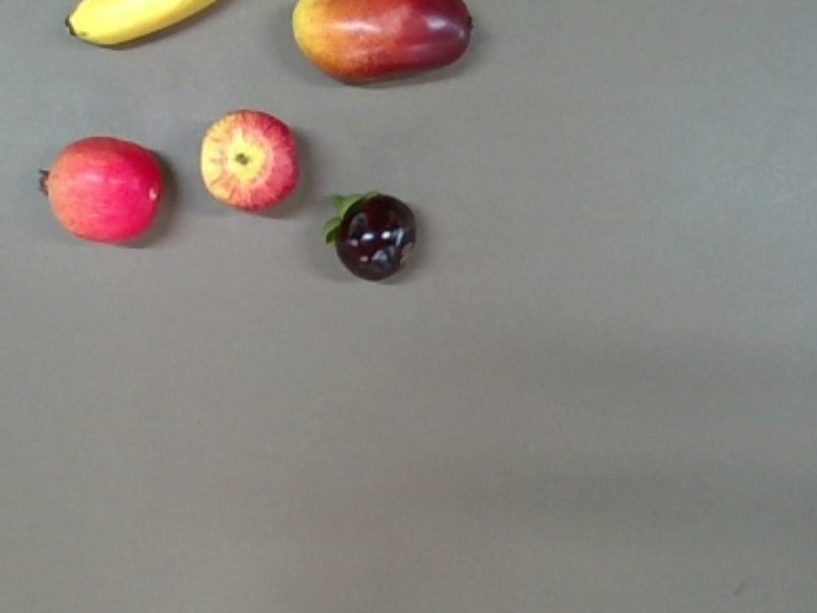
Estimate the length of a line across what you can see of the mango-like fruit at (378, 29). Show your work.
Physical size ≈ 11.4 cm
Edges: (301, 48), (465, 8)
Size in the image = √((465 - 301)² + (48 - 8)²) = 169 px
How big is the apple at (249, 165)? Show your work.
Physical size ≈ 6.7 cm
Edges: (249, 110), (249, 209)
Size in the image = 209 - 110 = 99 px
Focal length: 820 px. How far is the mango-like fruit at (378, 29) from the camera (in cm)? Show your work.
Depth = focal length · physical size / size in the image = 820 · 11.4 / 169 = 55.3 cm
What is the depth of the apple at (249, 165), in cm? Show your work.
Depth = focal length · physical size / size in the image = 820 · 6.7 / 99 = 55.5 cm
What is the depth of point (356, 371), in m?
0.641
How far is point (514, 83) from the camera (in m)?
0.594
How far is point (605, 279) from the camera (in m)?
0.614
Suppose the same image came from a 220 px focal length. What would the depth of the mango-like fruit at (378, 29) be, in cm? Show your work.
Depth = focal length · physical size / size in the image = 220 · 11.4 / 169 = 14.8 cm
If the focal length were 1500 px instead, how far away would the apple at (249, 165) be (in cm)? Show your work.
Depth = focal length · physical size / size in the image = 1500 · 6.7 / 99 = 101.5 cm
